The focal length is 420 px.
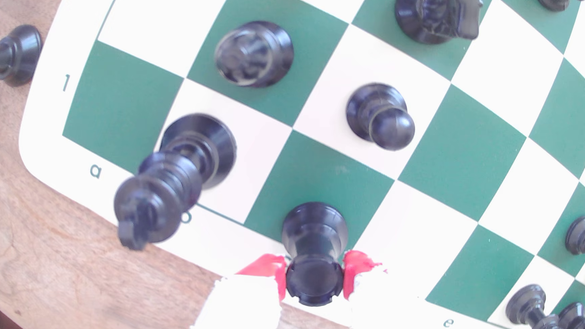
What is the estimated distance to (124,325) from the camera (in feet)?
0.508

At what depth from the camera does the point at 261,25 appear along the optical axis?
0.359ft

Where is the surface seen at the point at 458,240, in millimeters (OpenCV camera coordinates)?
(58, 26, 134)

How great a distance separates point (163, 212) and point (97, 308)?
0.359 ft

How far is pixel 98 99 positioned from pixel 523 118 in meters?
0.142

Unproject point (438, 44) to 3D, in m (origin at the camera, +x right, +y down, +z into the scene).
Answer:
(0.043, -0.037, 0.113)

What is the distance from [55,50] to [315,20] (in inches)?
3.52

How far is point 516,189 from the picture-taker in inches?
5.05

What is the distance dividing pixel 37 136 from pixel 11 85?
24 mm

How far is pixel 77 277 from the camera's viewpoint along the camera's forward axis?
0.146m

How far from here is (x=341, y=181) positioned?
0.419 ft

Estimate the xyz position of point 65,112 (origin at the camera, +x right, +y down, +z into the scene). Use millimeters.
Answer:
(-79, -19, 122)

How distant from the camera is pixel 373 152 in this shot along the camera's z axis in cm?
12.5

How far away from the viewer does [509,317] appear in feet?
0.461

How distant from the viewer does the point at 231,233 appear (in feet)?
0.437

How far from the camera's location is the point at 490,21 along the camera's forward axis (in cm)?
11.2

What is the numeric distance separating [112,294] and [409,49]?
0.469 ft

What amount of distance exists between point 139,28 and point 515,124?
0.126 meters
